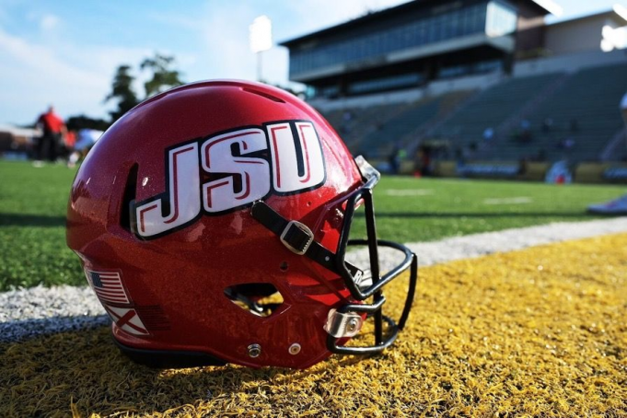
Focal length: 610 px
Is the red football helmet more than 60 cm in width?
No.
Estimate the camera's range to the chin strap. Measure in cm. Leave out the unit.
54.9
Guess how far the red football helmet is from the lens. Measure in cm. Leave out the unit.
54.8
